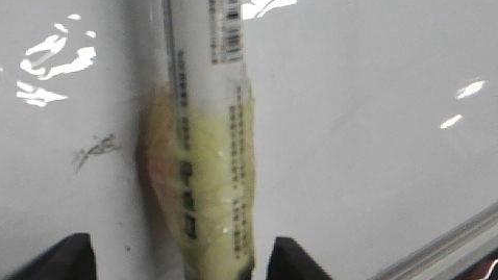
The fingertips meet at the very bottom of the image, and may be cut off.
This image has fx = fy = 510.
offset from gripper axis to the marker at (207, 136): 0.5 centimeters to the right; 3.4 centimeters up.
